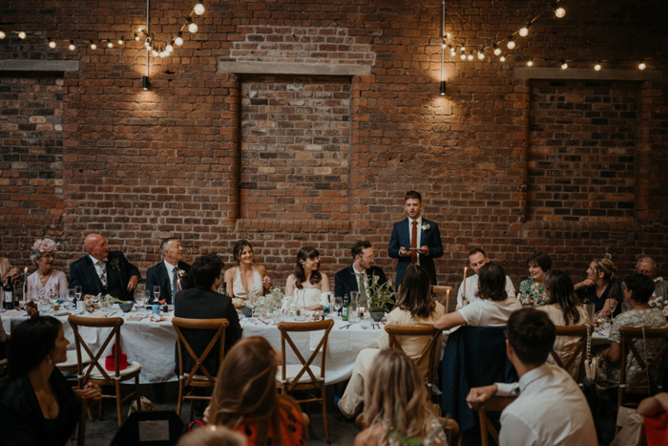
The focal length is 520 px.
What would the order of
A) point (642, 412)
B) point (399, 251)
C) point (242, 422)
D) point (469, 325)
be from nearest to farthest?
point (242, 422) → point (642, 412) → point (469, 325) → point (399, 251)

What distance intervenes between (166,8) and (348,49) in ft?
7.27

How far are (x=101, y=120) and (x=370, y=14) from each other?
3455 mm

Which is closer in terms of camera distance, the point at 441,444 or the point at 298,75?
the point at 441,444

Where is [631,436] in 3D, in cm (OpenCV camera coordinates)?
(157, 113, 273)

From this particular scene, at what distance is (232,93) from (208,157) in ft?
2.68

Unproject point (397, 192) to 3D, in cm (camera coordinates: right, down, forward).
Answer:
(77, -37, 629)

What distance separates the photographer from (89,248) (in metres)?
5.31

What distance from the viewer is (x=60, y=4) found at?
616cm

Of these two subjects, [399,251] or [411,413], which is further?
[399,251]

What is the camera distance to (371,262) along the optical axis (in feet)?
17.1

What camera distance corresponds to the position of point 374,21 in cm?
620

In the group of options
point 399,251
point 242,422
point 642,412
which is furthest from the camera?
point 399,251

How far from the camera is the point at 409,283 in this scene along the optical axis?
3.56 meters

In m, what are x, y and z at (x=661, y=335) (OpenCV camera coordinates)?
(2.15, 0.74, 3.40)

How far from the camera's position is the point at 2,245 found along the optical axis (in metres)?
6.32

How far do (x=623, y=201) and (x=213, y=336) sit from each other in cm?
538

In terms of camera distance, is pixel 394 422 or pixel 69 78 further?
pixel 69 78

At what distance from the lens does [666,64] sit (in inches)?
249

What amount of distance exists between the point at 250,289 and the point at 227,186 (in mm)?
1494

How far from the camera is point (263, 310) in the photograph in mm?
4383

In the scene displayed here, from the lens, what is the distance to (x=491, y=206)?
6.32 metres

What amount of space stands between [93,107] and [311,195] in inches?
110
